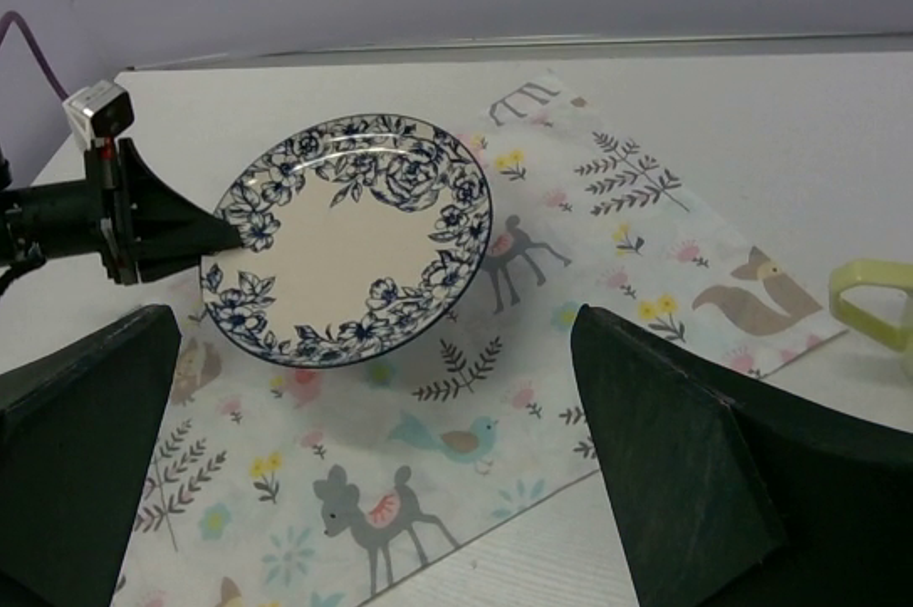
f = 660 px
**Question:** What lateral offset do the fingertips have to make up to be aligned with the placemat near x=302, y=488 in cm?
**Answer:** left by 4.8 cm

**Question:** How far is the mug beyond where the jaws currently end, along the gripper axis in cm?
**Answer:** approximately 12.1 cm

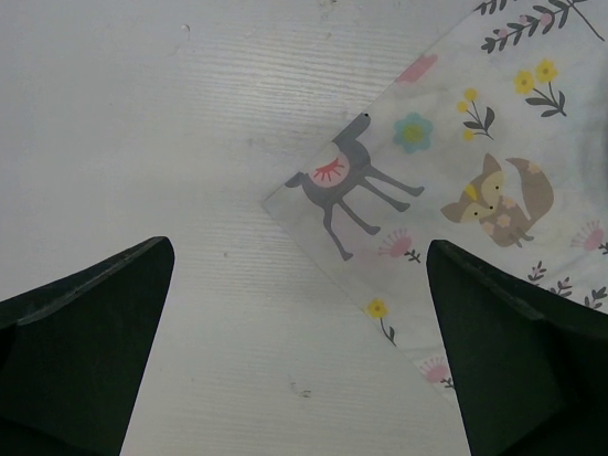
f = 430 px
**Question:** What lateral offset do the fingertips have to make up to be aligned with the placemat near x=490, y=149 in cm?
**Answer:** right by 11.9 cm

**Question:** How far is the placemat beyond where the jaws currently end, along the gripper axis in cm?
**Answer:** approximately 12.1 cm

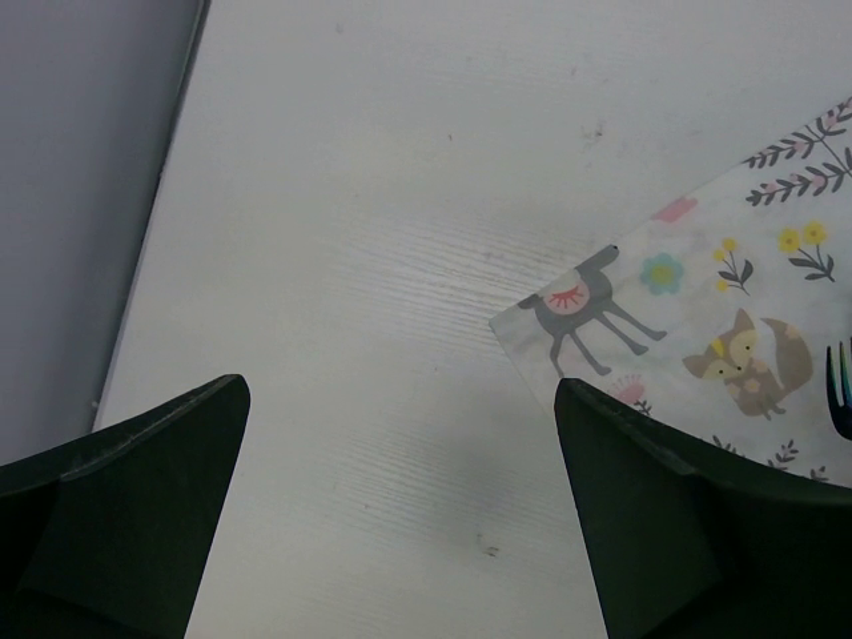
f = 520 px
**Question:** What lateral offset do the fingertips have to make up to be aligned with the fork in cm?
**Answer:** right by 25.2 cm

**Question:** How far is the fork beyond where the jaws currently end, along the gripper axis in cm?
**Answer:** approximately 7.3 cm

